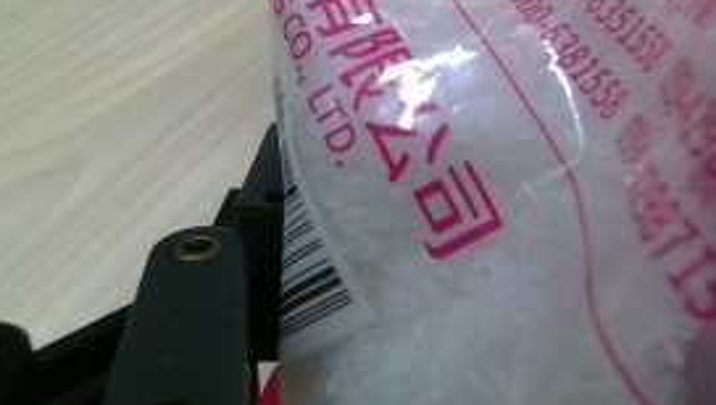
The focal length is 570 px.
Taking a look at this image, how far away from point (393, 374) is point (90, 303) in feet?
0.436

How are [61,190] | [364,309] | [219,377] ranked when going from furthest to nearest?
[61,190], [364,309], [219,377]

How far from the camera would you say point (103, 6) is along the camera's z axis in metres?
0.253

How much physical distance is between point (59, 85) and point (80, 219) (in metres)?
0.066

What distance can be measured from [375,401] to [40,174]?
17.2cm

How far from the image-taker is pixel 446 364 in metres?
0.070

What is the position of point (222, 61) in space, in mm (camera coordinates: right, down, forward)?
(-56, -59, 237)

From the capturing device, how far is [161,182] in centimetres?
20.1

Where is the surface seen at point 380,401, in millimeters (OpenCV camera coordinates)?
(3, 24, 71)

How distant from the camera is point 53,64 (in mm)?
230

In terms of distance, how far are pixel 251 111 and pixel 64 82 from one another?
0.075 metres

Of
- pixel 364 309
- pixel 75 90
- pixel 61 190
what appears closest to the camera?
pixel 364 309

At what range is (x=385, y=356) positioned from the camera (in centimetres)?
7.3

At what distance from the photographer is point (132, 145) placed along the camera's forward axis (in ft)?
0.685

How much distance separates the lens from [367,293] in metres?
0.077

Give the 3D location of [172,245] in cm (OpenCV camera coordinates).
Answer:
(-2.4, 0.6, 7.6)

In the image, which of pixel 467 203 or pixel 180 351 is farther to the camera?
pixel 467 203

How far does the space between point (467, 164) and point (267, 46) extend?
0.600 feet

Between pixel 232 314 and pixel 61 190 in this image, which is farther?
pixel 61 190

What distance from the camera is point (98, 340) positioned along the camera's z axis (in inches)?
2.75

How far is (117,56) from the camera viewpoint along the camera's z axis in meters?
0.235

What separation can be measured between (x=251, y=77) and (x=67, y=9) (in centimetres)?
9.3
